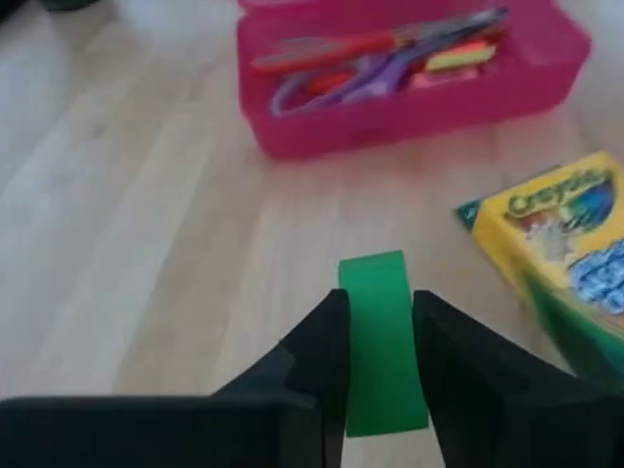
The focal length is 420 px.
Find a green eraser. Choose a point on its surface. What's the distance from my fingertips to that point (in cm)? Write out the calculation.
Where the fingertips would meet: pixel (384, 311), depth ≈ 11.0 cm
Green eraser: pixel (386, 402), depth ≈ 9.5 cm
Ahead = object depth - fingertip depth = 9.5 - 11.0 = -1.5 cm
Right of the fingertips ≈ -0.1 cm
Down from the fingertips ≈ 1.8 cm
Straight-line distance = sqrt(ahead^2 + right^2 + down^2) = sqrt((-1.5)^2 + (-0.1)^2 + 1.8^2) = 2.3 cm
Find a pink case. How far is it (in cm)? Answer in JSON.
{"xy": [521, 85], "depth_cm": 24.8}
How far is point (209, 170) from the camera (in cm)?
27.4
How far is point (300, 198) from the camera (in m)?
0.252
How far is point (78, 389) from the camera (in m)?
0.196
